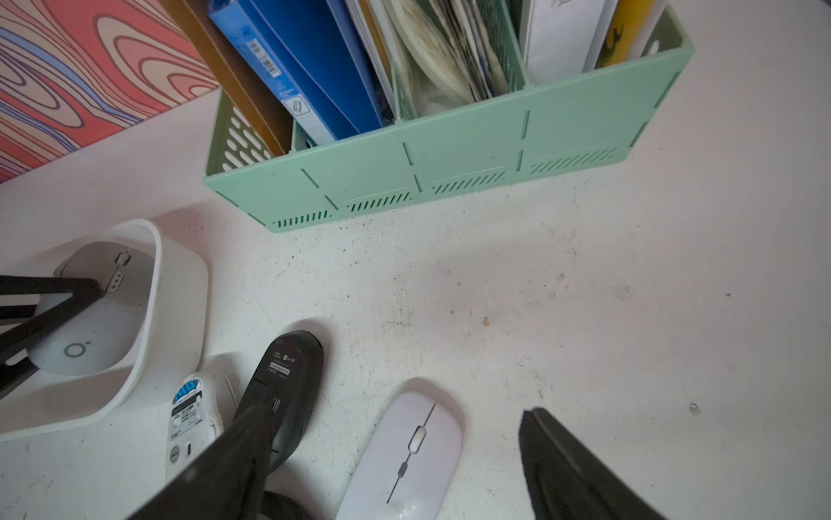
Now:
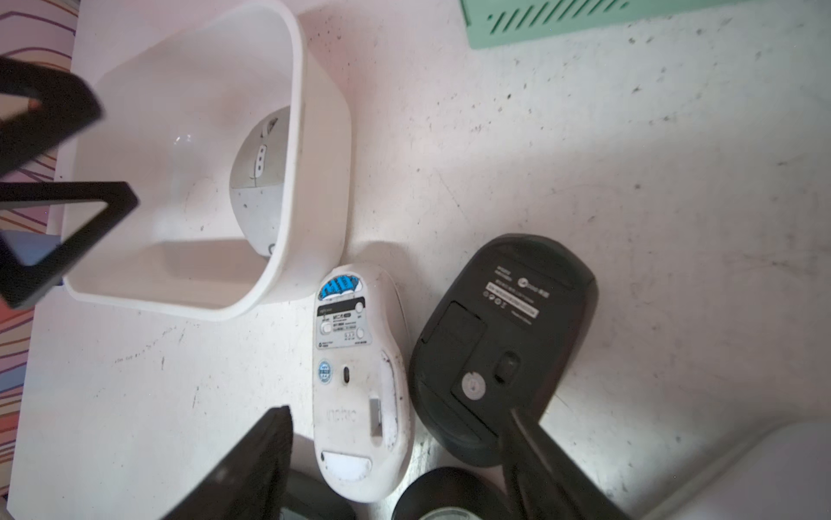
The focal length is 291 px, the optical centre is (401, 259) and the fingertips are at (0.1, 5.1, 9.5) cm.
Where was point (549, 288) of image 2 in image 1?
[295, 357]
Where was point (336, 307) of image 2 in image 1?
[184, 404]
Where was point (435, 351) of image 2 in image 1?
[242, 412]
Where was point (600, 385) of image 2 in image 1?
[342, 408]
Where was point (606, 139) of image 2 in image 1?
[334, 275]
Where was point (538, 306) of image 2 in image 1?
[290, 367]
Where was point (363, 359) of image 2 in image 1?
[199, 432]
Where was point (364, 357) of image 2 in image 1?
[200, 430]
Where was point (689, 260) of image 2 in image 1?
[370, 328]
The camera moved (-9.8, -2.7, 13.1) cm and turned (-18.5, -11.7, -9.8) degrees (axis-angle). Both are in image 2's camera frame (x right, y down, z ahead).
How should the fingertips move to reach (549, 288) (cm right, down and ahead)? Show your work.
Same point in image 1: (295, 357)
Lens distortion: small
With the camera's turn undone = (295, 357) rotated by (18.5, 11.7, 9.8) degrees = (356, 245)
Disparity in x = 356 - 549 = -193 px
Pixels from centre = 356 - 401 = -45 px
Depth = (focal length * move right - pixels from centre * move ahead) / disparity = (291 * (-9.8) - (-45) * 13.1) / (-193) = (-2851.8 - (-589.5)) / (-193) = -2262.3 / (-193) = 11.7 cm
Right of the camera = (x - centre x) * depth / focal length = (549 - 401) * 11.7 / 291 = 6.0 cm
Down from the camera = (y - centre y) * depth / focal length = (288 - 259) * 11.7 / 291 = 1.2 cm
From the fingertips = (right, down, depth) - fingertips = (6.0, 1.2, 11.7) - (0.1, 5.1, 9.5) = (5.9, -3.9, 2.2) cm
Between the fingers? no
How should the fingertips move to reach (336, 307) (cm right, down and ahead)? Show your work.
Same point in image 1: (184, 404)
Lens distortion: small
With the camera's turn undone = (184, 404) rotated by (18.5, 11.7, 9.8) degrees = (267, 264)
Disparity in x = 267 - 336 = -69 px
Pixels from centre = 267 - 401 = -134 px
Depth = (focal length * move right - pixels from centre * move ahead) / disparity = (291 * (-9.8) - (-134) * 13.1) / (-69) = (-2851.8 - (-1755.4)) / (-69) = -1096.4 / (-69) = 15.9 cm
Right of the camera: about -3.5 cm
Down from the camera: about 2.4 cm
From the fingertips = (right, down, depth) - fingertips = (-3.5, 2.4, 15.9) - (0.1, 5.1, 9.5) = (-3.6, -2.7, 6.4) cm
Between the fingers? no
